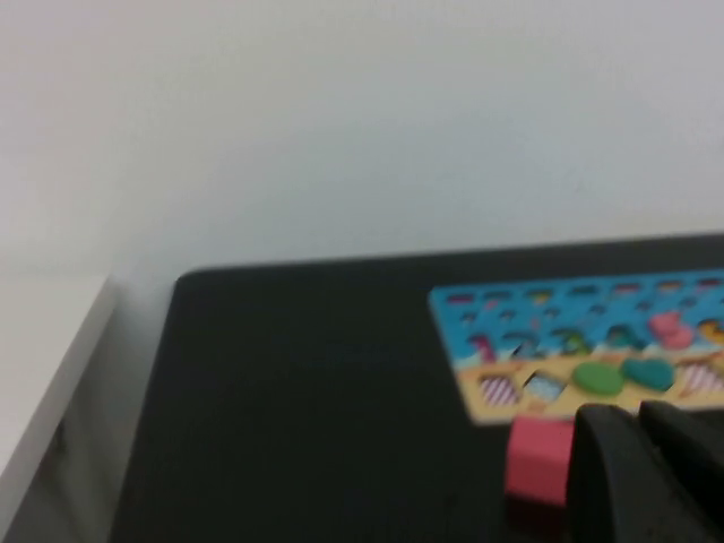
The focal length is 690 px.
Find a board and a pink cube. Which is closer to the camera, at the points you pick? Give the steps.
Board: pixel (536, 347), depth ≈ 57.7 cm
Pink cube: pixel (539, 444), depth ≈ 42.6 cm
Depths: 42.6 < 57.7
Closer: pink cube
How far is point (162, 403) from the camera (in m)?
0.522
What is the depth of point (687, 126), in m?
0.705
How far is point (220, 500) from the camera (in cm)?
43.4
